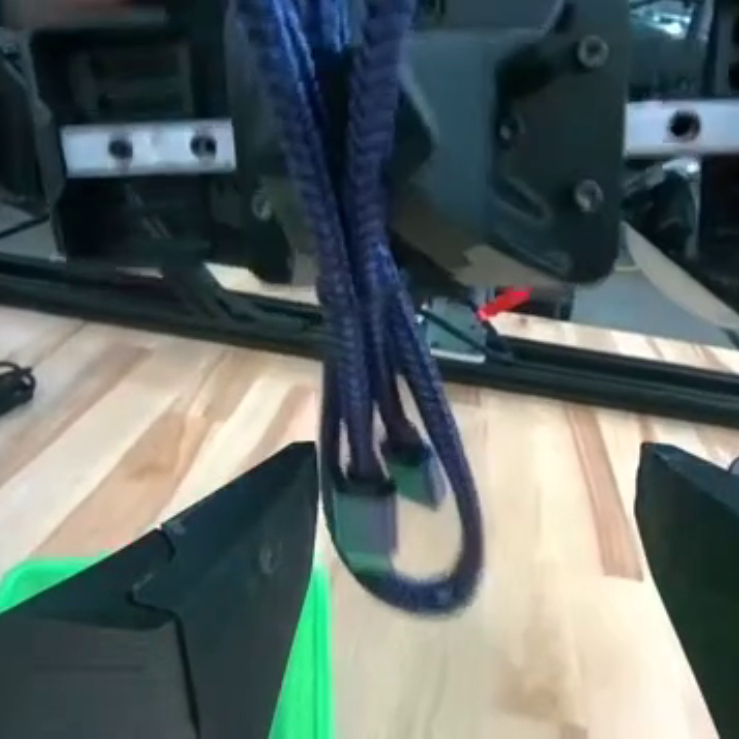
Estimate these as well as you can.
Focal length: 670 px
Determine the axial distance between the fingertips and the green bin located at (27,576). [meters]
0.097 meters
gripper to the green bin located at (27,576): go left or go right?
Left
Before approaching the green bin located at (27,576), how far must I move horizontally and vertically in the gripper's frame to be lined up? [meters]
Left: 0.151 meters / down: 0.098 meters
